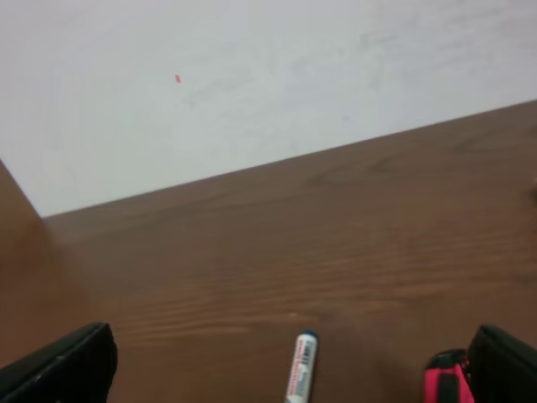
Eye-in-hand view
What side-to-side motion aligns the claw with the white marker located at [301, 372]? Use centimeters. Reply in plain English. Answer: The TCP must translate sideways to align with the white marker located at [301, 372], by 1.0 cm to the right.
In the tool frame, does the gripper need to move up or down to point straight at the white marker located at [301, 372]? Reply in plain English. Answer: In the gripper's own frame, pointing straight at the white marker located at [301, 372] requires the gripper to move down.
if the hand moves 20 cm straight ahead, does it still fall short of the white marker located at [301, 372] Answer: No
